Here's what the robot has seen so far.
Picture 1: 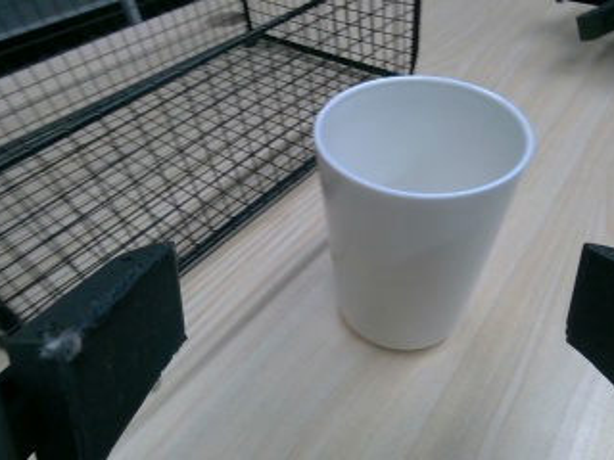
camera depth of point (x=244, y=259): 239 millimetres
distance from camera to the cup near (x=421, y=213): 119 millimetres
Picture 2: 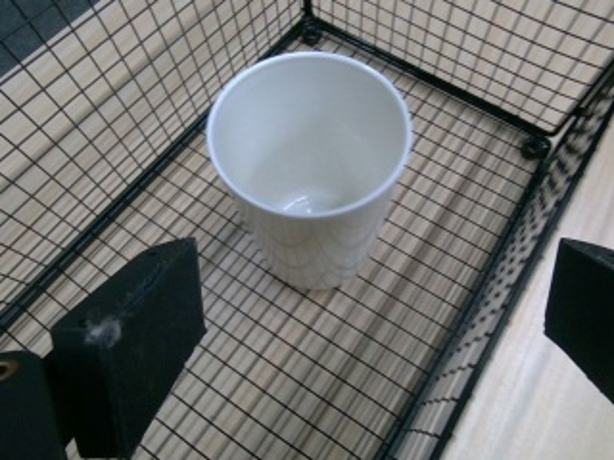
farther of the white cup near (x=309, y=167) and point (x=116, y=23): point (x=116, y=23)
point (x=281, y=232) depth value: 151 millimetres
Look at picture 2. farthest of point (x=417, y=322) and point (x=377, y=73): point (x=417, y=322)
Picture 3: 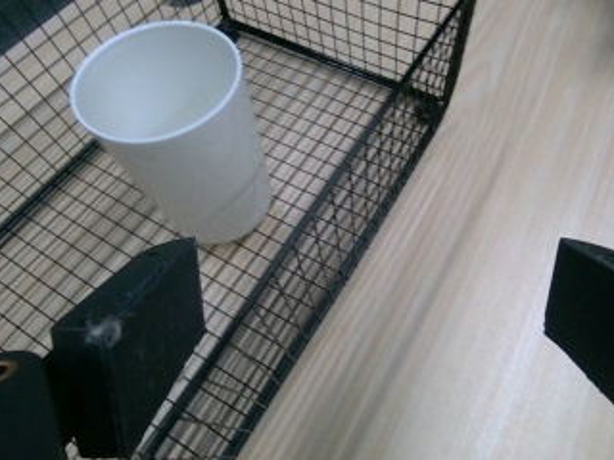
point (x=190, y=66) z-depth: 216 millimetres
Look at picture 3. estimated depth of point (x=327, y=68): 329 millimetres
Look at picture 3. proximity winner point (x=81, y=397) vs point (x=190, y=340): point (x=81, y=397)
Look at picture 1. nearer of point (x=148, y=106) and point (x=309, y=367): point (x=309, y=367)
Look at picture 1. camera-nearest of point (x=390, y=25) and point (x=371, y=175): point (x=371, y=175)
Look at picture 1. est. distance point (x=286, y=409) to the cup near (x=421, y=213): 109 millimetres
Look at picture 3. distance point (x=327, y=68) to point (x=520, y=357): 248 millimetres
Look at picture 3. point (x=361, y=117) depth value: 303 millimetres
